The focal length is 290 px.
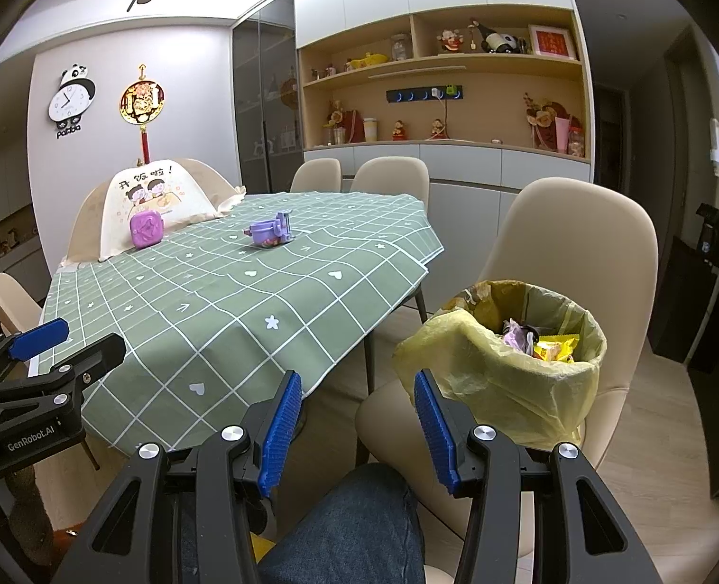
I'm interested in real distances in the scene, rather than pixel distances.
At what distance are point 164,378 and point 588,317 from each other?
20.15 inches

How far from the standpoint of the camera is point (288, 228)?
0.452m

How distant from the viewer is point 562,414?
9.57 inches

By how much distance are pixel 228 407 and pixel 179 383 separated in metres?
0.054

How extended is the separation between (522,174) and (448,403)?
52.51 inches

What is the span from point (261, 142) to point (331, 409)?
198.2 cm

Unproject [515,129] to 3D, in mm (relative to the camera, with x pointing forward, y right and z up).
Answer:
(1208, 813, 858)

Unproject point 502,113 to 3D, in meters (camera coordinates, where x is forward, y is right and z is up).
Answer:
(1.208, 0.757, 0.956)

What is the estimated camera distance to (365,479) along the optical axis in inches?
14.53

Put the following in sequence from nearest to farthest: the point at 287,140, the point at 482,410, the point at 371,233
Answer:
the point at 482,410
the point at 371,233
the point at 287,140

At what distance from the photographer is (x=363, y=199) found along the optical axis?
2.565 ft

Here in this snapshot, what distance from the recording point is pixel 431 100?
1.409 m

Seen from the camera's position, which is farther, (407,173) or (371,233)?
(407,173)

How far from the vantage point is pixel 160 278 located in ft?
1.198

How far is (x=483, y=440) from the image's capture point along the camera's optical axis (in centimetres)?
6.9

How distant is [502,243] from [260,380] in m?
0.601

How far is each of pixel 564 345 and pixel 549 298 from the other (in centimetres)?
8.8

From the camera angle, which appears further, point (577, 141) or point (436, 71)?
point (436, 71)

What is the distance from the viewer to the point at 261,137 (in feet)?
6.478

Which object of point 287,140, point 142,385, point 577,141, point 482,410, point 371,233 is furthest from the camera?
point 287,140

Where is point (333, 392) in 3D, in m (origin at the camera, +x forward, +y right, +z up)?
(1.208, -0.113, -0.429)

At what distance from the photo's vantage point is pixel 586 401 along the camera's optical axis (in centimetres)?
24.2

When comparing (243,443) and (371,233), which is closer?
(243,443)
